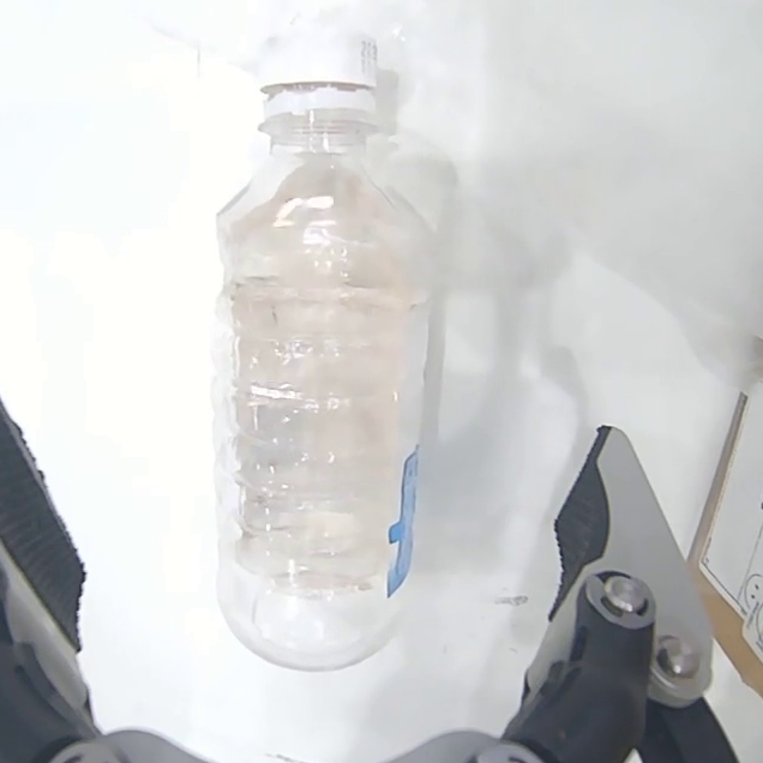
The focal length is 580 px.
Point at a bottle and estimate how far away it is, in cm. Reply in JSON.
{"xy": [326, 256], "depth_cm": 13.6}
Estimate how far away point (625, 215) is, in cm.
17.6
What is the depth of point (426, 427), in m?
0.21
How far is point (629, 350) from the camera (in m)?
0.19
